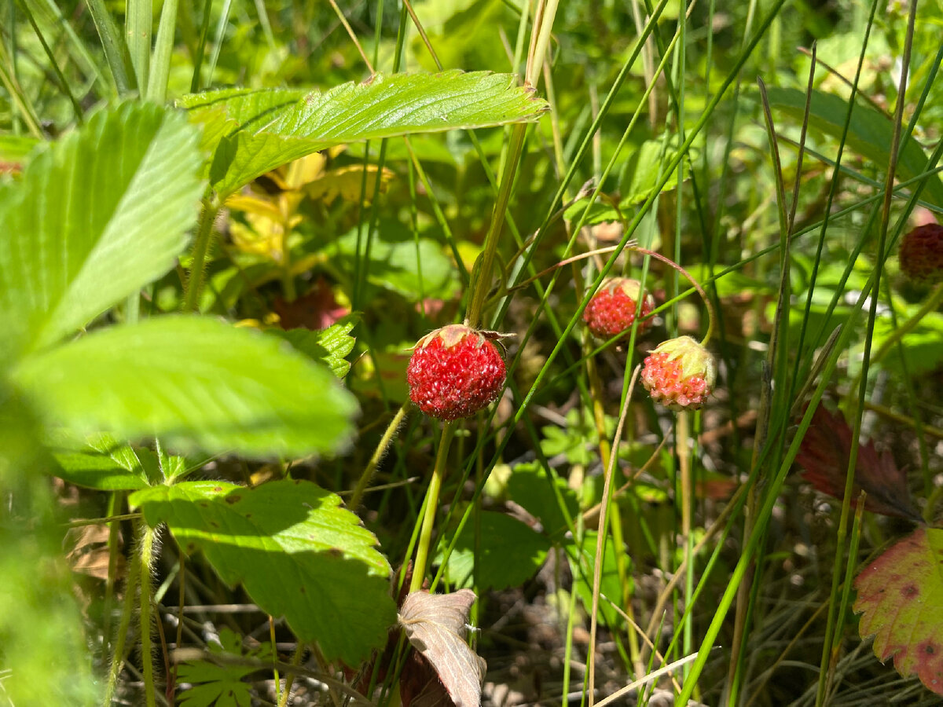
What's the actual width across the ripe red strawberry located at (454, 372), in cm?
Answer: About 1.3 centimetres.
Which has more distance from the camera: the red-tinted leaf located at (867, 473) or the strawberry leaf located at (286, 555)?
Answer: The red-tinted leaf.
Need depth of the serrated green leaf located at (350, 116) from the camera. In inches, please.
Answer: About 5.2 inches.
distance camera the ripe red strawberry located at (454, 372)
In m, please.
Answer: About 0.140 metres.
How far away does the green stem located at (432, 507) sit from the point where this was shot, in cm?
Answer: About 14.7 centimetres.
